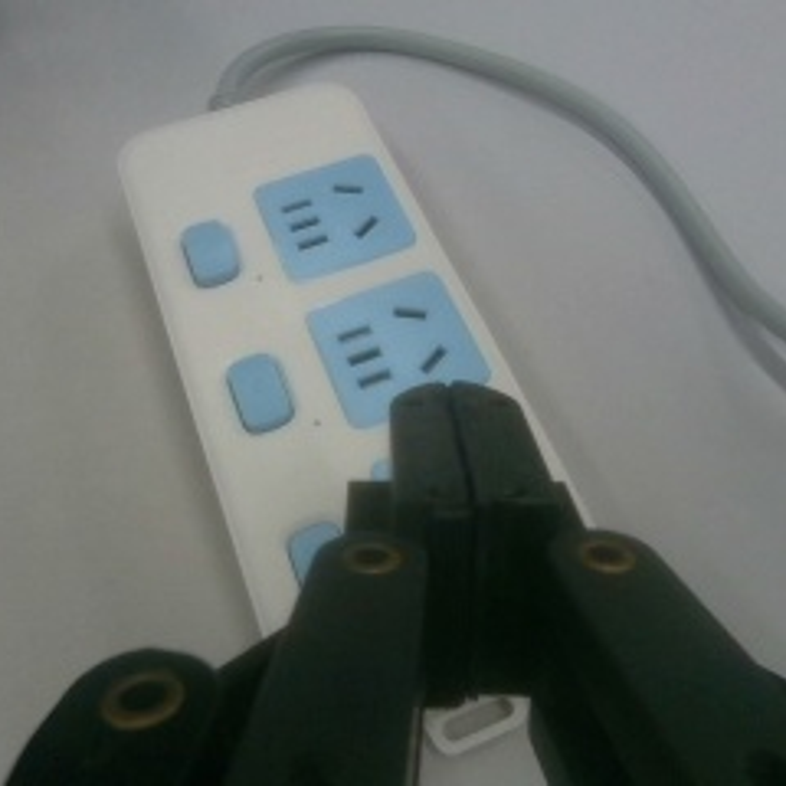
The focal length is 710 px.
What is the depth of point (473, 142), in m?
0.234
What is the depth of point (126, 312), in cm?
20.3
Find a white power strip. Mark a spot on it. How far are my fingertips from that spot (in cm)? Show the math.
Where the fingertips would meet: at (441, 434), depth ≈ 11.2 cm
White power strip: at (322, 316), depth ≈ 16.8 cm
Ahead = object depth - fingertip depth = 16.8 - 11.2 = 5.6 cm
Right of the fingertips ≈ -2.4 cm
Down from the fingertips ≈ -2.5 cm
Distance = √(ahead² + right² + down²) = √(5.6² + (-2.4)² + (-2.5)²) = 6.6 cm
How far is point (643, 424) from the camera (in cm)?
18.8
